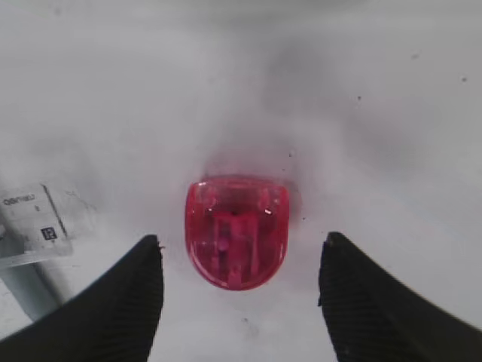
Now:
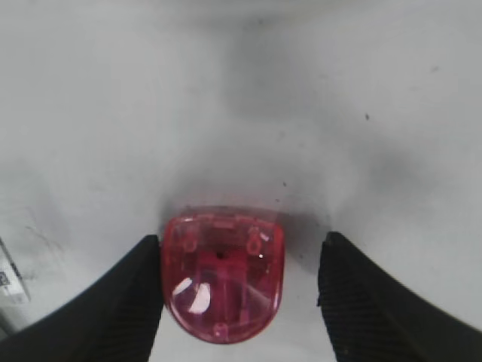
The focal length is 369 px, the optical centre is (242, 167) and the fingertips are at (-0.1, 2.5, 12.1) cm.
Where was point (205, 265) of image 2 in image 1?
[221, 220]
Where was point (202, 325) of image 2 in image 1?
[218, 272]
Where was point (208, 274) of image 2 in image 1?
[225, 228]
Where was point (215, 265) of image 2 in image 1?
[230, 220]
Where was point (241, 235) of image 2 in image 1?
[253, 195]
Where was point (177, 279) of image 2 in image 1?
[198, 231]
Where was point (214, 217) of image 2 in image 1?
[229, 181]
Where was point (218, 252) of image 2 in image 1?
[233, 210]
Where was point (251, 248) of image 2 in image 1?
[262, 205]
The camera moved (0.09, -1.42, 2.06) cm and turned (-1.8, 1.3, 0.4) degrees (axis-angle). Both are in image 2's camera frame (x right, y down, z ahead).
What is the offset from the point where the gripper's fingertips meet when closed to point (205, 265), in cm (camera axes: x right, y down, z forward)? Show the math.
Match in image 1: (221, 220)
Lens distortion: small
Corrected for the turn = (221, 220) rotated by (1.8, -1.3, -0.4) degrees = (213, 208)
Disparity in y = 208 - 265 = -57 px
Pixels from centre = 208 - 167 = 41 px
Depth = (focal length · move down - pixels from centre · move ahead) / disparity = (369 · (-1.42) - 41 · 2.06) / (-57) = (-523.98 - 84.46) / (-57) = -608.44 / (-57) = 10.7 cm
Right of the camera = (x - centre x) · depth / focal length = (205 - 242) · 10.7 / 369 = -1.1 cm
Down from the camera = (y - centre y) · depth / focal length = (265 - 167) · 10.7 / 369 = 2.8 cm
Offset = (right, down, depth) - fingertips = (-1.1, 2.8, 10.7) - (-0.1, 2.5, 12.1) = (-1.0, 0.3, -1.4) cm
Would the fingertips close on that exact spot? yes
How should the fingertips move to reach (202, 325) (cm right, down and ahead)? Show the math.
Match in image 1: (218, 272)
Lens distortion: small
Corrected for the turn = (218, 272) rotated by (1.8, -1.3, -0.4) degrees = (211, 260)
Disparity in y = 260 - 325 = -65 px
Pixels from centre = 260 - 167 = 93 px
Depth = (focal length · move down - pixels from centre · move ahead) / disparity = (369 · (-1.42) - 93 · 2.06) / (-65) = (-523.98 - 191.58) / (-65) = -715.56 / (-65) = 11.0 cm
Right of the camera = (x - centre x) · depth / focal length = (202 - 242) · 11.0 / 369 = -1.2 cm
Down from the camera = (y - centre y) · depth / focal length = (325 - 167) · 11.0 / 369 = 4.7 cm
Offset = (right, down, depth) - fingertips = (-1.2, 4.7, 11.0) - (-0.1, 2.5, 12.1) = (-1.1, 2.2, -1.1) cm
Would the fingertips close on that exact spot? maybe
